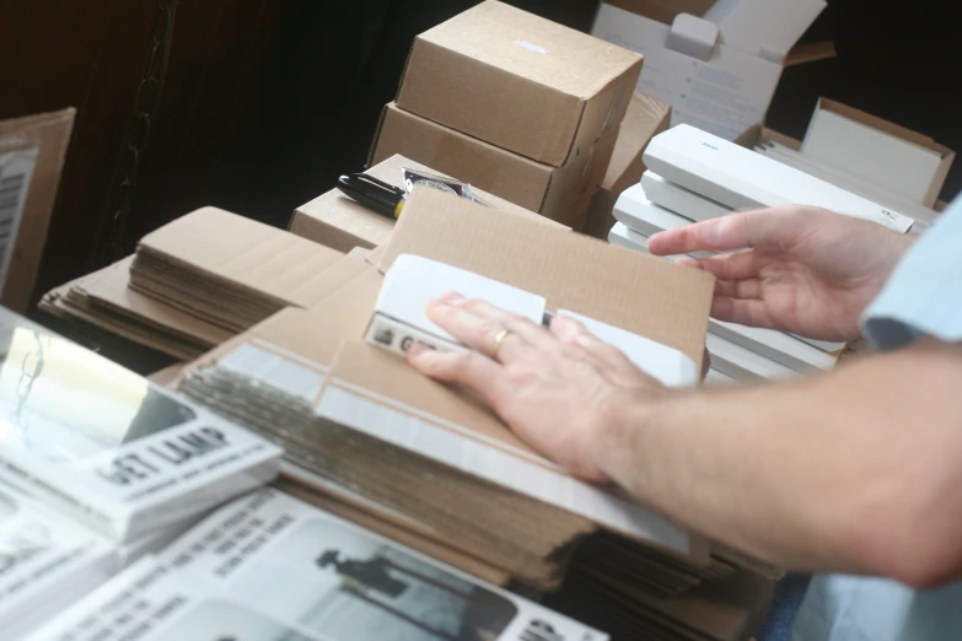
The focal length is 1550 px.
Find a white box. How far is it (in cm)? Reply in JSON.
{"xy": [752, 177], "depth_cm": 87.5}
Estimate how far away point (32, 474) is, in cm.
51.9
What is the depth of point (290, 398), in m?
0.58
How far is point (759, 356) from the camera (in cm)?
86.5
